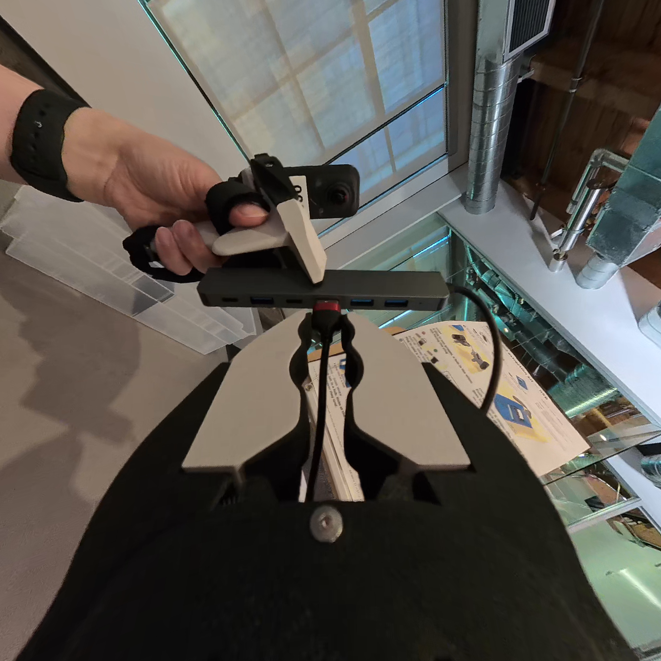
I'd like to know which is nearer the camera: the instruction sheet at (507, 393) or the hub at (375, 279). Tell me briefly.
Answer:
The closer one is the hub.
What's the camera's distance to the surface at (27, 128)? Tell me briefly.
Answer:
Looks like 169 millimeters.
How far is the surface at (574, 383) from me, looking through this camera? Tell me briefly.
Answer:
The depth is 3484 millimeters.
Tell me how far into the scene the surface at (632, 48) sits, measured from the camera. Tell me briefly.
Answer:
1880 millimeters or so.
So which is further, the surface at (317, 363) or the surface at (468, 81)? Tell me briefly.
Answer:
Looks like the surface at (468, 81).
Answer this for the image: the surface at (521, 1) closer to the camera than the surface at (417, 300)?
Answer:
no
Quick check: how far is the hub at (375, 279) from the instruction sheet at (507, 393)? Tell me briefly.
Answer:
About 437 millimeters, straight-line.
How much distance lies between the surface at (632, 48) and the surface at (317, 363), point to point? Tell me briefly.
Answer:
About 3181 millimeters, straight-line.
